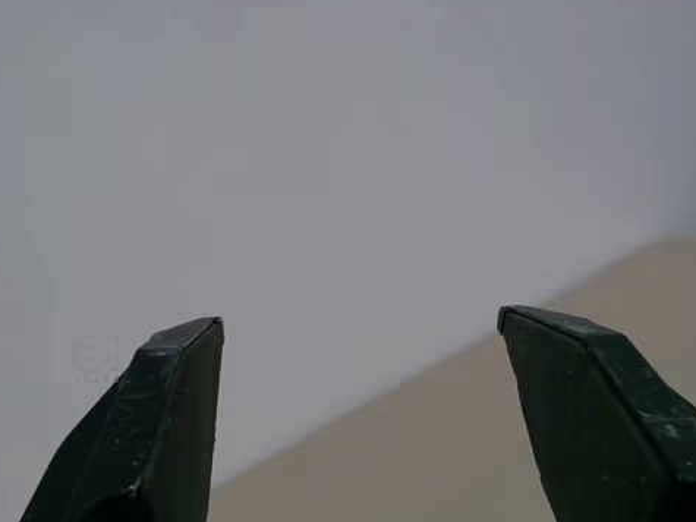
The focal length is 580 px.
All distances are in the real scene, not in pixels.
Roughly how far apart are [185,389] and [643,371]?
58mm

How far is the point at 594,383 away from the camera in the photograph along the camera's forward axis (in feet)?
0.24

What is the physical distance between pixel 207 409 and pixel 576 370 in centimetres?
5.2

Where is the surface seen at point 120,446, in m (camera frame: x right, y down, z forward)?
(-0.025, 0.020, 0.061)

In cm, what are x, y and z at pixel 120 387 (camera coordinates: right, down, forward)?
(-2.8, 1.6, 6.9)

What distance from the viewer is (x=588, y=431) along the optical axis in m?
0.08

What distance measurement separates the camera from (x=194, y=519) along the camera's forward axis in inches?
2.89

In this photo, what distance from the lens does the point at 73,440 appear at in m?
0.06

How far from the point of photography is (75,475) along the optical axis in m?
0.06

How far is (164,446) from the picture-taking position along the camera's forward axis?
0.06m

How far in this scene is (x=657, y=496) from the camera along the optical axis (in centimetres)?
6.3

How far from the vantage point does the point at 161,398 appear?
6.7 cm

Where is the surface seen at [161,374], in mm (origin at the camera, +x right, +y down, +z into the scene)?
(-23, 14, 71)

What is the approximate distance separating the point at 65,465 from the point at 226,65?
50.5cm

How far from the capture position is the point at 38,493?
0.190ft
